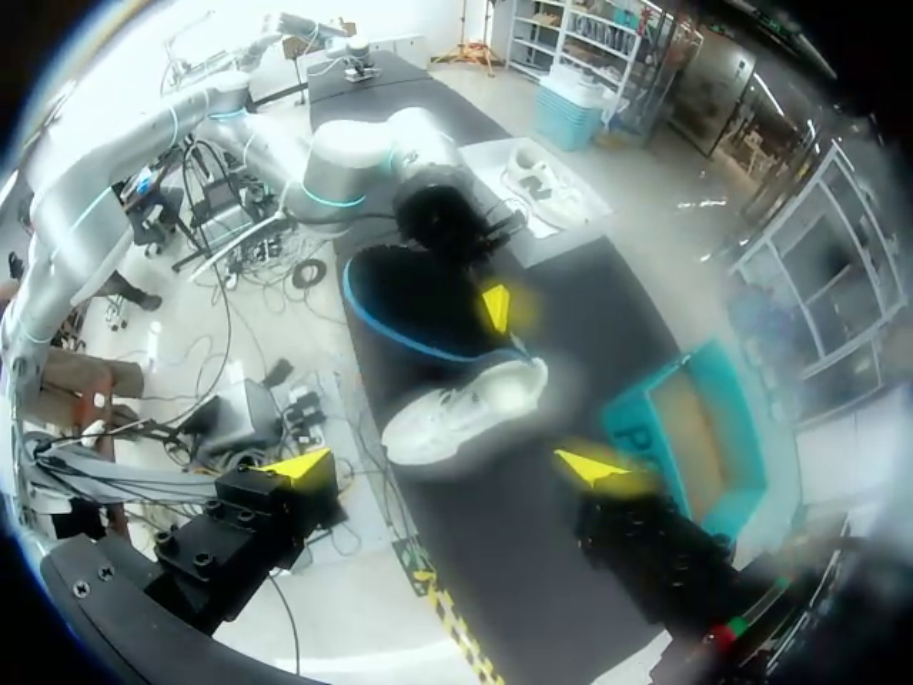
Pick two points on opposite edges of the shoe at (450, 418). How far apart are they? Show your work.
Physical span ≈ 28.3 cm
Edge pixels: (386, 455), (545, 365)
Span in the image = sqrt((545 - 386)^2 + (455 - 365)^2) = 183 px
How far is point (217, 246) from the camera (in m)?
1.49
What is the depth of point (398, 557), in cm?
101.9
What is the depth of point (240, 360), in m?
1.33
